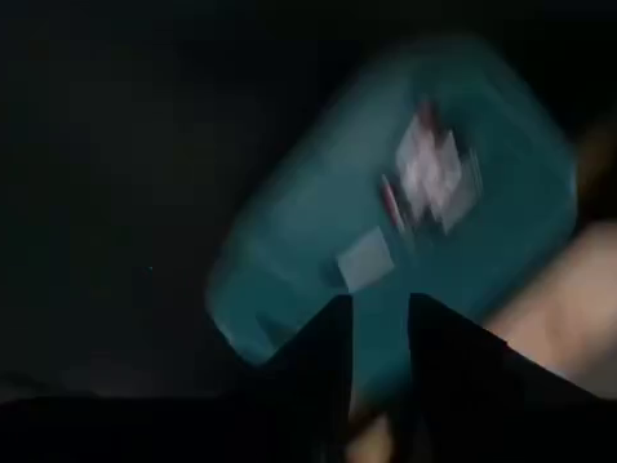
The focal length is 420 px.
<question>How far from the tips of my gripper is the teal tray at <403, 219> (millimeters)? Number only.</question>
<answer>118</answer>
